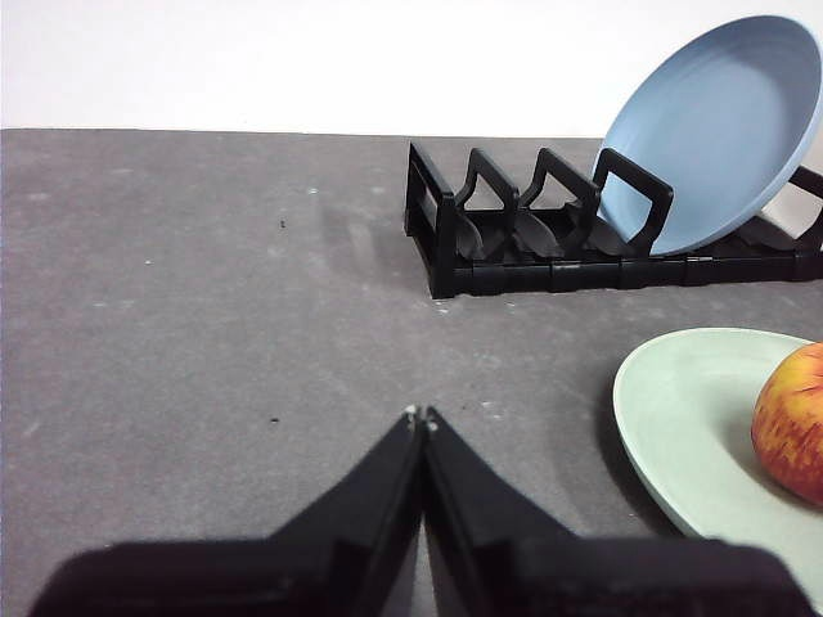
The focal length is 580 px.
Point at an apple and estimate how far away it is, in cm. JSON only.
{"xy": [787, 424], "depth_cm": 26.3}
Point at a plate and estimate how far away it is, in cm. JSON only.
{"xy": [687, 388], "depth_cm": 34.2}
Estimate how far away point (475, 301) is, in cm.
42.2
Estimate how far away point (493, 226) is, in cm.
50.8
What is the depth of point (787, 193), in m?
0.52
